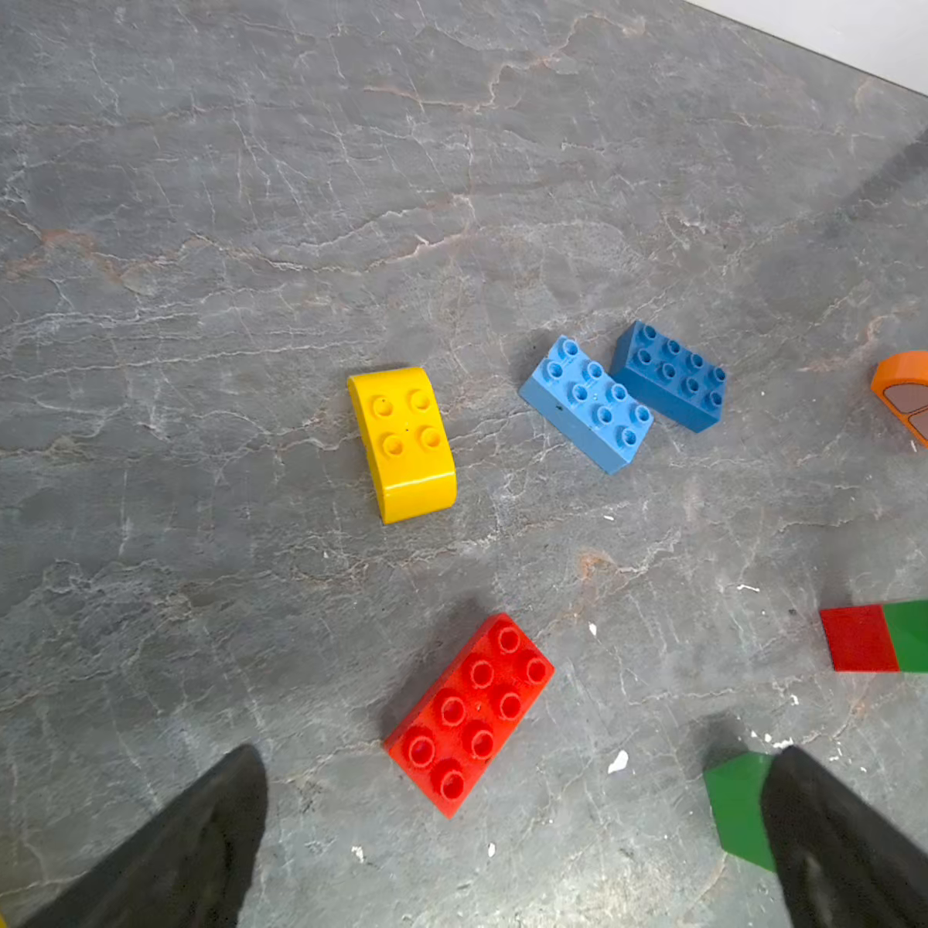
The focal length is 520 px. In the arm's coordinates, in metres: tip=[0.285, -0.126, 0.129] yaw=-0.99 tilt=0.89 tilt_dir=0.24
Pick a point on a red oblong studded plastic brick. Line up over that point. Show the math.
Red oblong studded plastic brick: pixel (444, 742)
Going straight down, the gripper lands at: (405, 718)
Gap right in the picture ≈ 0.014 m
Gap up in the picture ≈ -0.008 m
Picture right, in the arm's axes = (cos(yaw), sin(yaw)) = (cos(-0.99), sin(-0.99)) = (0.549, -0.836)
Picture up, in the arm's axes = (-sin(yaw), cos(yaw)) = (0.836, 0.549)
Move = gap right × picture right + gap up × picture up = 0.014 × (0.549, -0.836) + (-0.008) × (0.836, 0.549) = (0.001, -0.016) m
New position = tip + move = (0.285, -0.126) + (0.001, -0.016) = (0.286, -0.142) m
Distance to move = √(0.001² + (-0.016)²) = 0.016 m
Lined up before the move (within 0.02 m)? 0.016 < 0.02, so yes
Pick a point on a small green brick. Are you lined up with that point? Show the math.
Small green brick: pixel (733, 781)
Going straight down, the gripper lands at: (405, 718)
Gap right in the picture ≈ 0.147 m
Gap up in the picture ≈ -0.028 m
Picture right, in the arm's axes = (cos(yaw), sin(yaw)) = (cos(-0.99), sin(-0.99)) = (0.549, -0.836)
Picture up, in the arm's axes = (-sin(yaw), cos(yaw)) = (0.836, 0.549)
Move = gap right × picture right + gap up × picture up = 0.147 × (0.549, -0.836) + (-0.028) × (0.836, 0.549) = (0.057, -0.138) m
New position = tip + move = (0.285, -0.126) + (0.057, -0.138) = (0.342, -0.264) m
Distance to move = √(0.057² + (-0.138)²) = 0.149 m
Lined up (within 0.02 m)? 0.149 ≥ 0.02, so no
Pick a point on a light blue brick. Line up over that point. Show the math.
Light blue brick: pixel (578, 397)
Going straight down, the gripper lands at: (405, 718)
Gap right in the picture ≈ 0.074 m
Gap up in the picture ≈ 0.134 m
Picture right, in the arm's axes = (cos(yaw), sin(yaw)) = (cos(-0.99), sin(-0.99)) = (0.549, -0.836)
Picture up, in the arm's axes = (-sin(yaw), cos(yaw)) = (0.836, 0.549)
Move = gap right × picture right + gap up × picture up = 0.074 × (0.549, -0.836) + 0.134 × (0.836, 0.549) = (0.153, 0.012) m
New position = tip + move = (0.285, -0.126) + (0.153, 0.012) = (0.438, -0.114) m
Distance to move = √(0.153² + 0.012²) = 0.153 m
Lined up before the move (within 0.02 m)? 0.153 ≥ 0.02, so no
